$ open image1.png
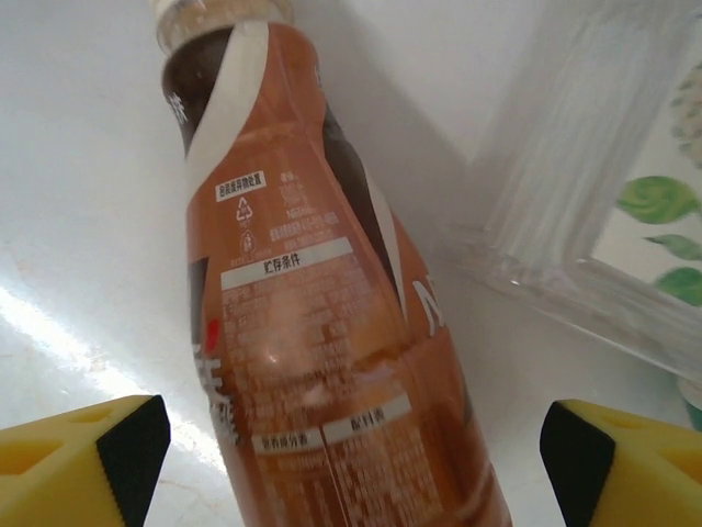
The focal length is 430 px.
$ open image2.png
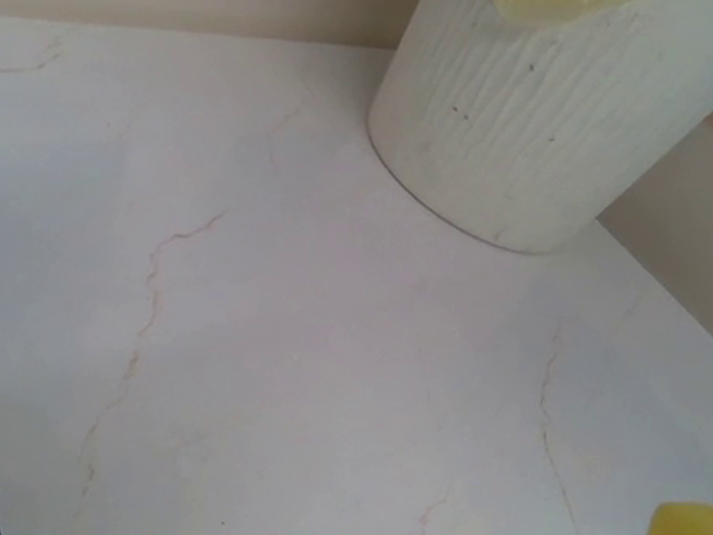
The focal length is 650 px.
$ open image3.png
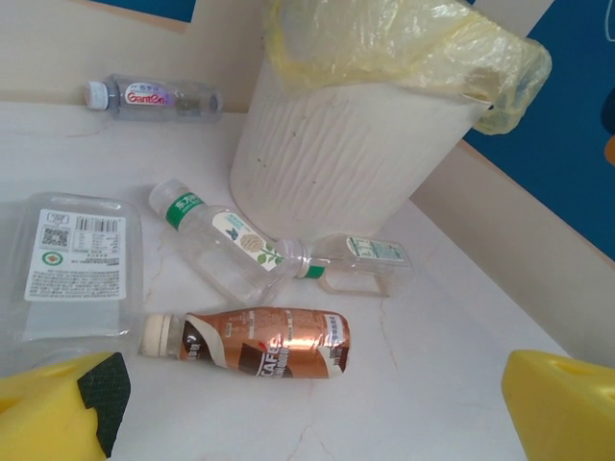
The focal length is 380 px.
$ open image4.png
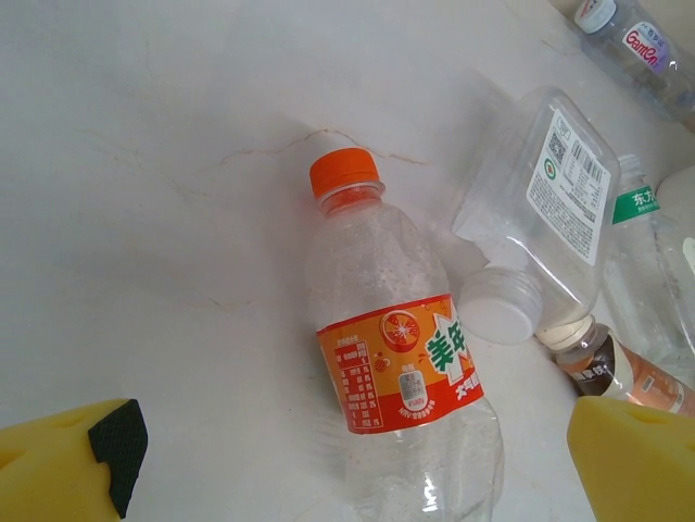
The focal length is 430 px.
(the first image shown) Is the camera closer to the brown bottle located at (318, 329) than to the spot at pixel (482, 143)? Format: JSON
{"result": true}
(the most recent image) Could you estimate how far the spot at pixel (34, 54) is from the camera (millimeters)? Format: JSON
{"result_mm": 163}
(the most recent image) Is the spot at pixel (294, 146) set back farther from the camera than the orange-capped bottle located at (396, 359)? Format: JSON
{"result": true}
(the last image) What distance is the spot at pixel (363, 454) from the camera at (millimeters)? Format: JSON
{"result_mm": 150}
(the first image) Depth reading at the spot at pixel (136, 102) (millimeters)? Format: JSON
{"result_mm": 124}
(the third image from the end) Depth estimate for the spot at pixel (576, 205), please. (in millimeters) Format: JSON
{"result_mm": 515}
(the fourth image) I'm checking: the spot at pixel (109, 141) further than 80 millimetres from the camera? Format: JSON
{"result": true}
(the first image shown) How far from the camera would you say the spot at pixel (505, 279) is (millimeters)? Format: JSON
{"result_mm": 133}
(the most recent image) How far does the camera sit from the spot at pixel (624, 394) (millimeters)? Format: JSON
{"result_mm": 244}
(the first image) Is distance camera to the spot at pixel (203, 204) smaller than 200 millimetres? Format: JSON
{"result": true}
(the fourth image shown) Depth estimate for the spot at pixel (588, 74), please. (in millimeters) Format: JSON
{"result_mm": 432}
